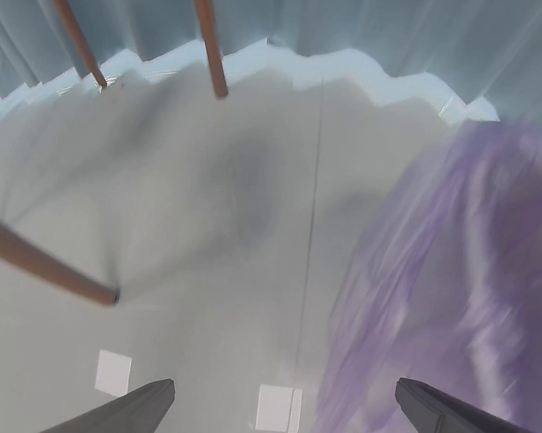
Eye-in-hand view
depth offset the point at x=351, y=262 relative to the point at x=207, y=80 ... -0.166 m
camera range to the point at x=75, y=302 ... 0.286 m
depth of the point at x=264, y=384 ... 0.247 m
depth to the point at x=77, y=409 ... 0.213 m
